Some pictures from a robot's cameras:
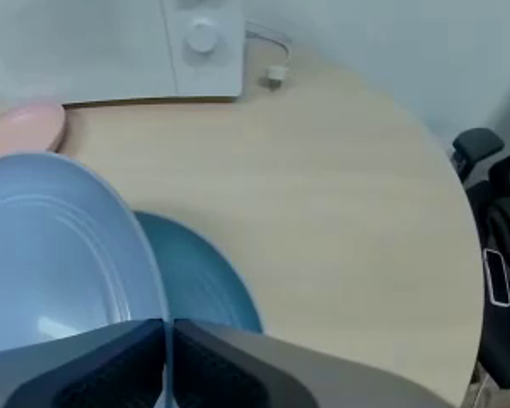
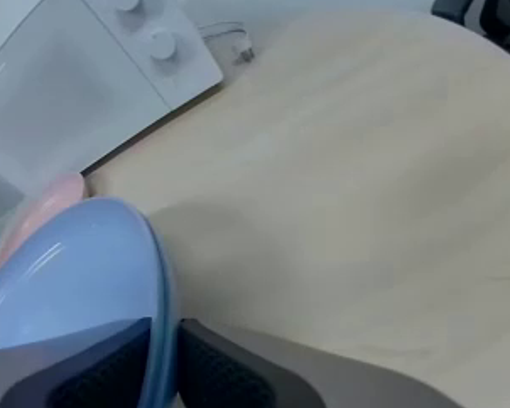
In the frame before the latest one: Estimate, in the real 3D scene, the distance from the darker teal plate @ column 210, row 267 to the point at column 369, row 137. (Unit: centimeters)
27.6cm
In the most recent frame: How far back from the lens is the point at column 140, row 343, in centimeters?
8.0cm
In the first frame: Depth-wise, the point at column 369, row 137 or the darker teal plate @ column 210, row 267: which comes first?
The darker teal plate @ column 210, row 267
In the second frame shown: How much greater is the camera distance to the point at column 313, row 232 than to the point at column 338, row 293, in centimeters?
3.1cm
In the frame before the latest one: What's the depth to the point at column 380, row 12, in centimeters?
56.3cm
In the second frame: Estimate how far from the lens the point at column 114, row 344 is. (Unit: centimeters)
7.0cm
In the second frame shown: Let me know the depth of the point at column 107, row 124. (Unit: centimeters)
33.6cm
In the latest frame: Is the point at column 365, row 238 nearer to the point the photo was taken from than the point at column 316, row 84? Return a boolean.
True
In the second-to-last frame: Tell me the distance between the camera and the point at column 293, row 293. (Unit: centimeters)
21.3cm
